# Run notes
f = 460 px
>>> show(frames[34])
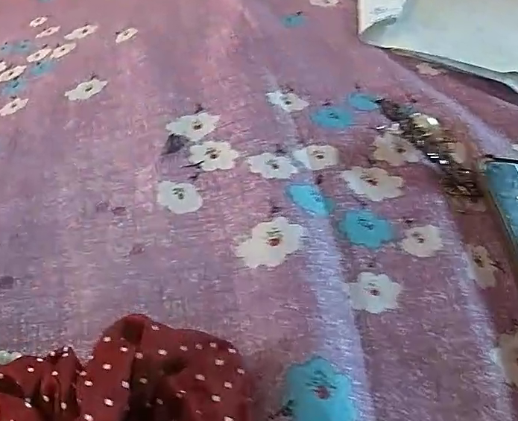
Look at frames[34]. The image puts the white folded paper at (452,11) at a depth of 12.3 inches.
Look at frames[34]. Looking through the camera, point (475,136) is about 8.9 inches away.
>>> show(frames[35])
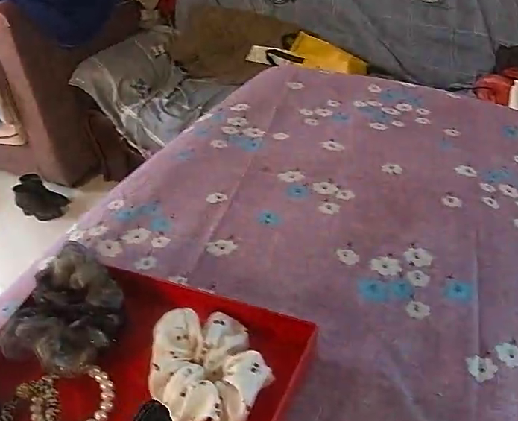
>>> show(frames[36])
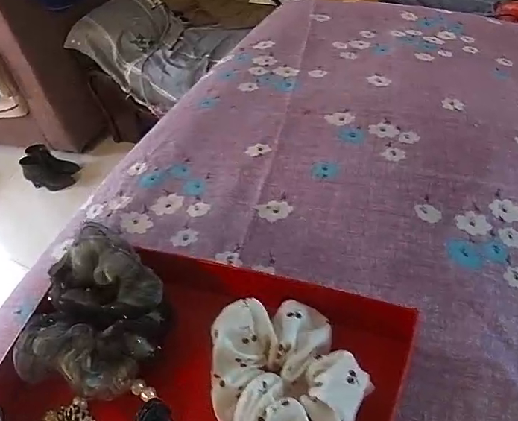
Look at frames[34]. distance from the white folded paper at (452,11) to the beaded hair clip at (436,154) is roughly 6.9 inches
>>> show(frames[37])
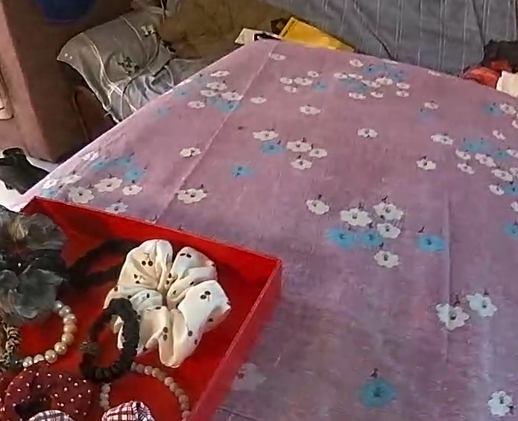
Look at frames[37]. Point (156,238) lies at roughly 13.7 inches from the camera.
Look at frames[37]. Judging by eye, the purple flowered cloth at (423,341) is 11.9 inches from the camera.
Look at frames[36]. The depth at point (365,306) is 9.7 inches.
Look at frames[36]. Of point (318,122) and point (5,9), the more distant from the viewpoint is point (5,9).
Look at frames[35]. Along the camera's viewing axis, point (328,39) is 64.3 inches out.
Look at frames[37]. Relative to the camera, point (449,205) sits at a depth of 16.6 inches.
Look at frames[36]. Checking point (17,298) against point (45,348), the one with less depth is point (45,348).
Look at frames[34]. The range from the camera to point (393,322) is 6.4 inches.
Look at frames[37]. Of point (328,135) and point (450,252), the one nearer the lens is point (450,252).
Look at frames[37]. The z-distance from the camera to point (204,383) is 10.6 inches.
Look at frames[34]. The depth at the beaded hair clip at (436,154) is 8.5 inches.
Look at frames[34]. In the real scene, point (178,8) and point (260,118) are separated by 6.7 inches, point to point.
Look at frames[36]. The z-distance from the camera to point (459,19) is 22.2 inches.
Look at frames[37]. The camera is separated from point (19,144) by 79.5 inches.
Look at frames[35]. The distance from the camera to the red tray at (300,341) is 12.5 inches.
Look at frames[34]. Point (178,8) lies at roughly 13.7 inches from the camera.
